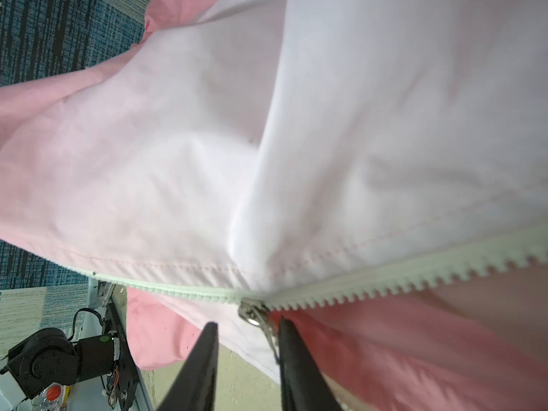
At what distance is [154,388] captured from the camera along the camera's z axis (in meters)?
0.333

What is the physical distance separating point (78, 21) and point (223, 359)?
2.248ft

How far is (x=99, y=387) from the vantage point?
479 mm

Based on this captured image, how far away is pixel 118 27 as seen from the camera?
53.2 cm

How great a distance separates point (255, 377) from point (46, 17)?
0.715 m

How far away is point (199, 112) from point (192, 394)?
90 millimetres

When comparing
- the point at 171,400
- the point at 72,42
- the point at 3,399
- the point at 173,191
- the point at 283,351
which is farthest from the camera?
the point at 72,42

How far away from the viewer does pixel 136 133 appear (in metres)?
0.108

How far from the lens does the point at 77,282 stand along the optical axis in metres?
0.629

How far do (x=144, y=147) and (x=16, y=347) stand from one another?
1.570 ft

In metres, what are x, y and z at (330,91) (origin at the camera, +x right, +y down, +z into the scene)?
(0.017, -0.034, 0.079)

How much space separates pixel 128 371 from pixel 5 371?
15.8cm

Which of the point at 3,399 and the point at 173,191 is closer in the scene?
the point at 173,191

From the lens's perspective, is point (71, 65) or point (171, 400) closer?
point (171, 400)

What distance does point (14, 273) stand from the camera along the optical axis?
1.733 ft

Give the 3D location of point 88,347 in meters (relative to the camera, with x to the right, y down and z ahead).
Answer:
(-0.315, 0.226, 0.387)

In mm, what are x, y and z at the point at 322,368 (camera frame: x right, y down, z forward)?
(18, 58, 97)

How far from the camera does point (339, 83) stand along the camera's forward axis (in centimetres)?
7.8

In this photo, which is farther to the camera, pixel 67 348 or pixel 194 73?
pixel 67 348

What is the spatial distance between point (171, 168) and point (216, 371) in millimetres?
74

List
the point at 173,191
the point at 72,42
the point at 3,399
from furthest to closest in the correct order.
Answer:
the point at 72,42 > the point at 3,399 > the point at 173,191

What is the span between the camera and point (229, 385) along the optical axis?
0.232 meters

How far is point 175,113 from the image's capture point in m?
0.102
